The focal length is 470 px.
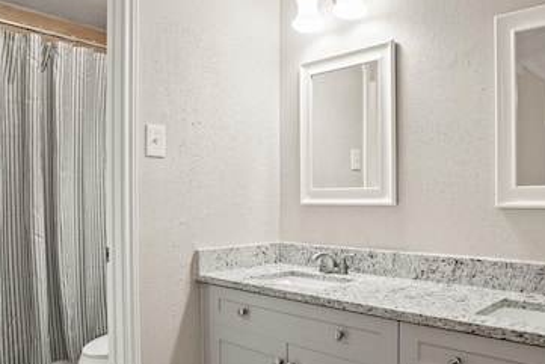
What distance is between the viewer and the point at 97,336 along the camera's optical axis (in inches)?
119

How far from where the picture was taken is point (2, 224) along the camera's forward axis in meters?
2.72

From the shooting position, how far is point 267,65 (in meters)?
2.39

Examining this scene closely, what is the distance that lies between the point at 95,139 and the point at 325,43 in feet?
5.26

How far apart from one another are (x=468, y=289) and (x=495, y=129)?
0.59 meters

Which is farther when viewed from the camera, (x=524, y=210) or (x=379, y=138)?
(x=379, y=138)

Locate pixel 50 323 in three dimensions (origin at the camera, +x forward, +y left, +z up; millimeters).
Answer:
(2867, 1212, -797)

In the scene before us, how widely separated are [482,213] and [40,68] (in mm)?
2501

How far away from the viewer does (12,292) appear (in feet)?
8.97

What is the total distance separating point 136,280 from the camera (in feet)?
6.25

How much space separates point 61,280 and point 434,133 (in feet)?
7.29

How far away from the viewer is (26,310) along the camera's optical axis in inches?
109

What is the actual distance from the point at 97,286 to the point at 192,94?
5.05 ft

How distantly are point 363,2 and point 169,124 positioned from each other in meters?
0.98

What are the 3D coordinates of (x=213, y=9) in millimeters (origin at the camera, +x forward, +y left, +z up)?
(2181, 246, 764)

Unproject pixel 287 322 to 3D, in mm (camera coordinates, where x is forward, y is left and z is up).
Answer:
(1684, -61, -500)

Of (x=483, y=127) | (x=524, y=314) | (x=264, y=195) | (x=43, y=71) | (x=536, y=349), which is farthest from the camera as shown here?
(x=43, y=71)

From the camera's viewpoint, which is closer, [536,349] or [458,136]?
[536,349]

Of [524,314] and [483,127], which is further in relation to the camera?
[483,127]

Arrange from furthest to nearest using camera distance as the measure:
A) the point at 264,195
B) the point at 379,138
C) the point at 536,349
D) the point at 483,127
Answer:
the point at 264,195 → the point at 379,138 → the point at 483,127 → the point at 536,349

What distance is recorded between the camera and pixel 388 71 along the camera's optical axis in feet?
6.36

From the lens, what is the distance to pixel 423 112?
1841 mm

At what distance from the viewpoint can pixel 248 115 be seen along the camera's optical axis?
2310 mm
